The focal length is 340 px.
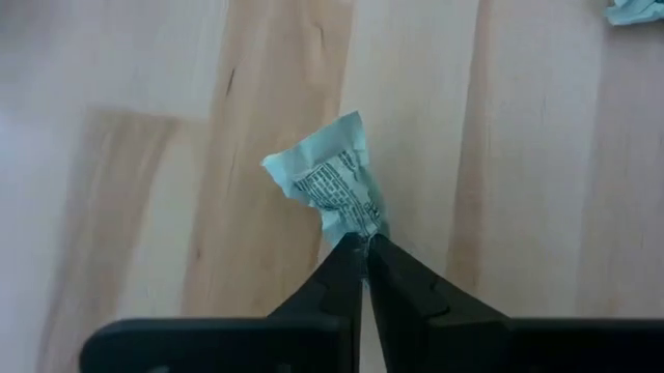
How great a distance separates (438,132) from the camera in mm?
114

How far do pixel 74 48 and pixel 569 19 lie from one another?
17.1 centimetres

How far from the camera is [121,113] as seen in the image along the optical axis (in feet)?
0.363

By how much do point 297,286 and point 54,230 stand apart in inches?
3.18

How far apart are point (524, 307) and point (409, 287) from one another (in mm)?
66

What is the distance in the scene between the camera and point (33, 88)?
11.0 cm

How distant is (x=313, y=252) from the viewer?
11.0 centimetres

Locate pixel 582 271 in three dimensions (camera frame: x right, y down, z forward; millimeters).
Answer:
(84, 28, 113)

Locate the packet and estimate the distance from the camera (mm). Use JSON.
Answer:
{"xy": [356, 227], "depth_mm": 106}

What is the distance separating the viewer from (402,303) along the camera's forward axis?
0.069m

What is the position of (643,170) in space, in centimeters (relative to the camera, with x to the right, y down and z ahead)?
(10.7, -0.7, 11.5)

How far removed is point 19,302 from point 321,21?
0.134 meters

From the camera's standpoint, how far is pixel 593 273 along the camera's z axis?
11.3cm

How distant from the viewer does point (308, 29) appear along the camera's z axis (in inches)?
4.50

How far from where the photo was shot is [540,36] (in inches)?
4.60
